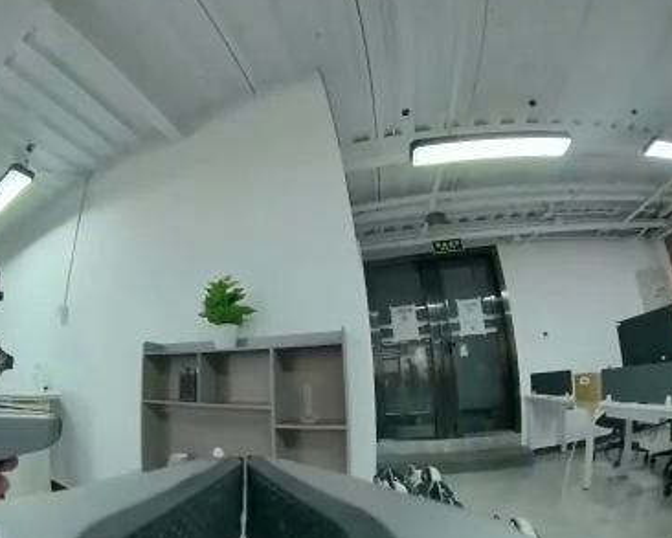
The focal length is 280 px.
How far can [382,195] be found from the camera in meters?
2.851

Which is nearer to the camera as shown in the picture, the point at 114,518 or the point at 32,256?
the point at 114,518

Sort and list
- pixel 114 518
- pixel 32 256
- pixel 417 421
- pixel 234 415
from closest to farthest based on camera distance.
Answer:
1. pixel 114 518
2. pixel 234 415
3. pixel 32 256
4. pixel 417 421

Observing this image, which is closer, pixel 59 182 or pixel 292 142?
pixel 292 142

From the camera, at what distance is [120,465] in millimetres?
889

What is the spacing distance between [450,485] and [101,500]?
328.1 centimetres

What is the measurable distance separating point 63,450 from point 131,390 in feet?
2.716

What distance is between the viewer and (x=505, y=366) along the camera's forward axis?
3273 millimetres

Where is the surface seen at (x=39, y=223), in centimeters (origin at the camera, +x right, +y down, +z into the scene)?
(-274.5, -61.5, 172.3)

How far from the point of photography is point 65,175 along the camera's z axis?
1.669 metres

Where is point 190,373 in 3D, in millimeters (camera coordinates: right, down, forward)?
(-583, 421, 962)

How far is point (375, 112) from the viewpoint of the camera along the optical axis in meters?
1.998

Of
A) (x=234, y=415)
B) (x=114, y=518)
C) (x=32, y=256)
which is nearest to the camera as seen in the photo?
(x=114, y=518)

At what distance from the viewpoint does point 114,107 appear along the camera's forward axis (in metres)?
1.408

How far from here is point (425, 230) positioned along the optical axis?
3304 millimetres

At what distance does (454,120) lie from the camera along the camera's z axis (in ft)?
6.863

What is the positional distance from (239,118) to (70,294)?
1.627m

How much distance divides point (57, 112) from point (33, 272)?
4.560 feet

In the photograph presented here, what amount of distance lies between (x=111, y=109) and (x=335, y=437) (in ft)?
7.697

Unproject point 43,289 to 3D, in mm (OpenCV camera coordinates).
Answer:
(-2259, 47, 1410)

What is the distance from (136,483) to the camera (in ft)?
0.170

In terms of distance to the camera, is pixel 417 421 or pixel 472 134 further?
pixel 417 421

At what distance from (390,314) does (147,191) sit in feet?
10.188
